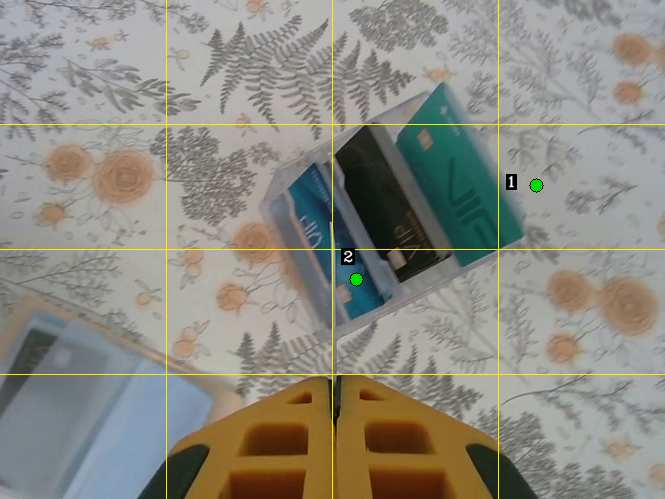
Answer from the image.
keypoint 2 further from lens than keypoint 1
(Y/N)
N
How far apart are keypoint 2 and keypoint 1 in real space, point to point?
around 15.8 centimeters
